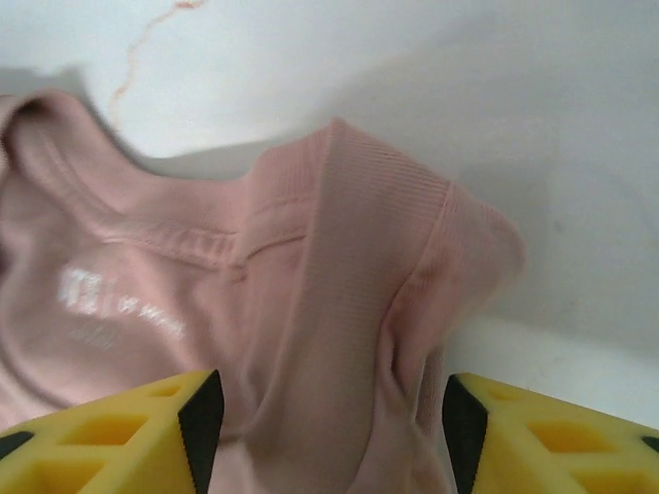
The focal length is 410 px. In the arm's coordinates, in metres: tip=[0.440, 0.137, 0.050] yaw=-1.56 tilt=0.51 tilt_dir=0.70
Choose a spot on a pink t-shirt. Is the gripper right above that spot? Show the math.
Pink t-shirt: pixel (316, 277)
Where the gripper would land: (333, 391)
Offset right in the picture ≈ -0.002 m
Offset up in the picture ≈ 0.028 m
Picture right, in the arm's axes = (cos(yaw), sin(yaw)) = (cos(-1.56), sin(-1.56)) = (0.011, -1.000)
Picture up, in the arm's axes = (-sin(yaw), cos(yaw)) = (1.000, 0.011)
Move = offset right × picture right + offset up × picture up = -0.002 × (0.011, -1.000) + 0.028 × (1.000, 0.011) = (0.028, 0.002) m
Target = tip + move = (0.440, 0.137) + (0.028, 0.002) = (0.468, 0.139) m
Distance to move = √(0.028² + 0.002²) = 0.028 m
Lined up (within 0.02 m)? 0.028 ≥ 0.02, so no
